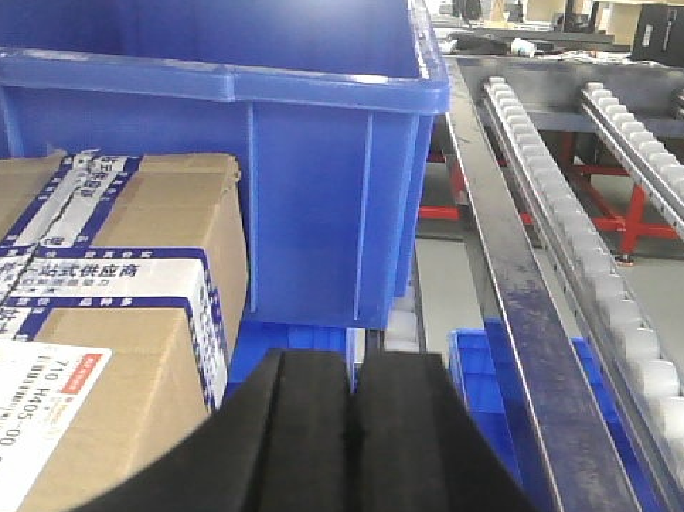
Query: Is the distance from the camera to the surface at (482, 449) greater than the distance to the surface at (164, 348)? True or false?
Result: false
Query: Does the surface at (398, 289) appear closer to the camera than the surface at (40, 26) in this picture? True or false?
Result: true
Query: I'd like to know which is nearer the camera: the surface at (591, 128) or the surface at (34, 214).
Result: the surface at (34, 214)
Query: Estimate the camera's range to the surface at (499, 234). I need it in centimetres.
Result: about 56.3 centimeters
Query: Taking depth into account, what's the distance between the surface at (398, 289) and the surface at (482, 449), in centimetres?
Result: about 36.9 centimeters
